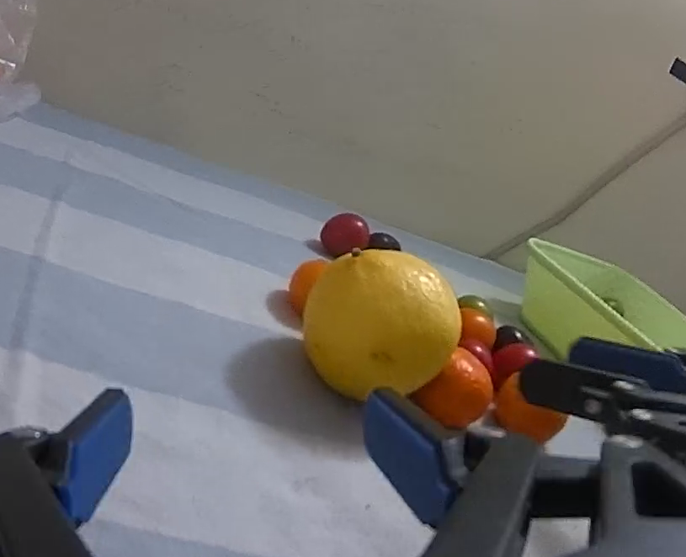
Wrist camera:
measured depth of point 34,212 ... 28.4cm
camera range to point 625,533 ... 6.9cm
point 82,268 depth (from camera) ... 26.5cm
point 608,8 depth estimate ... 49.0cm
